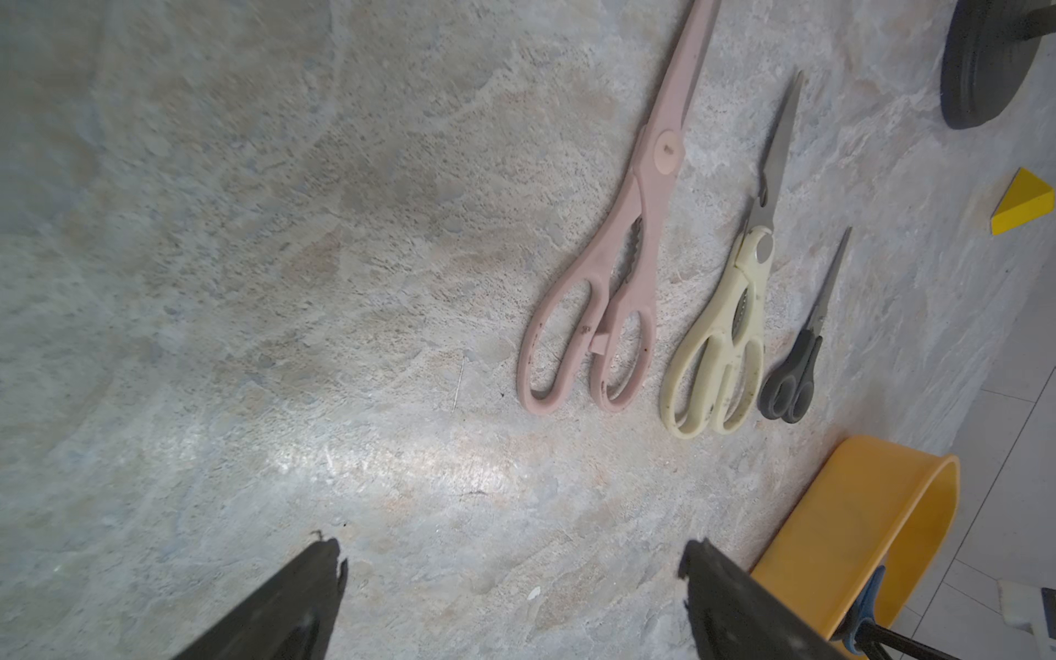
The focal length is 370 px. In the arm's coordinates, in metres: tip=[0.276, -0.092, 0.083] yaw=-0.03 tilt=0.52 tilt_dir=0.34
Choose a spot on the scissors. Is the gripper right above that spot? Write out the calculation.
Scissors: at (658, 154)
Going straight down, the gripper lands at: (434, 428)
Error right in the image: about 0.103 m
Error up in the image: about 0.104 m
Image right, in the arm's axes = (cos(yaw), sin(yaw)) = (cos(-0.03), sin(-0.03)) = (1.000, -0.030)
Image up, in the arm's axes = (-sin(yaw), cos(yaw)) = (0.030, 1.000)
Move = error right * image right + error up * image up = 0.103 * (1.000, -0.030) + 0.104 * (0.030, 1.000) = (0.106, 0.101) m
New position = tip + move = (0.276, -0.092) + (0.106, 0.101) = (0.382, 0.009) m
Distance to move = sqrt(0.106^2 + 0.101^2) = 0.146 m
Lined up (within 0.02 m)? 0.146 >= 0.02, so no
